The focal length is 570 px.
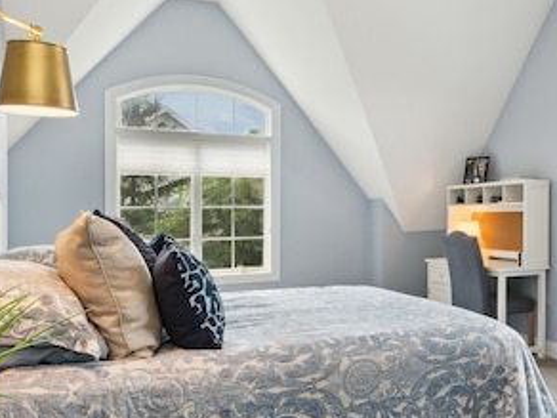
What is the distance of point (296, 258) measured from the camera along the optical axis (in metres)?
5.22

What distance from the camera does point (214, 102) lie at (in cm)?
514

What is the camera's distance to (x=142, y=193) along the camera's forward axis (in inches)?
196

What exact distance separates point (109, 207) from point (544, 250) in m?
3.41

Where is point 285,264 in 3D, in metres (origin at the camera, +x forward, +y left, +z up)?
(5.18, -0.09, -0.50)

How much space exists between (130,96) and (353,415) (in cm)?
375

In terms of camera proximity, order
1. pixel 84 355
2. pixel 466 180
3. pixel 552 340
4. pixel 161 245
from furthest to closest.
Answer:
1. pixel 466 180
2. pixel 552 340
3. pixel 161 245
4. pixel 84 355

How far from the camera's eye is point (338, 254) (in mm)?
5370

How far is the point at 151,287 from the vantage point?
1.91 meters

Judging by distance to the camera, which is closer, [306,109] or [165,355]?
[165,355]

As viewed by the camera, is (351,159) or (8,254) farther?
(351,159)

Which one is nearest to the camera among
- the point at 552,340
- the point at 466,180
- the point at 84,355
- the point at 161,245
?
the point at 84,355

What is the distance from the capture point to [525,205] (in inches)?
161

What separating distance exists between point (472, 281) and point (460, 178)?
1384 mm

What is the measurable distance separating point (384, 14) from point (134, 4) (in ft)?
5.66

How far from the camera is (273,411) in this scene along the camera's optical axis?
5.57 ft

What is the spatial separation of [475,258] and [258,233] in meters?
2.04

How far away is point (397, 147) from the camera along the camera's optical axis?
15.3 feet

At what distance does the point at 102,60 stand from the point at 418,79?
8.10 feet

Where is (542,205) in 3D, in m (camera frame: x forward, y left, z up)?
(4.13, -2.03, 0.03)

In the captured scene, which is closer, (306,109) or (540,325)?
(540,325)

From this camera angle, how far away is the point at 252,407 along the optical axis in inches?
66.2

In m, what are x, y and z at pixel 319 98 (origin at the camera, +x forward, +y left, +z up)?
(4.81, -0.36, 0.92)
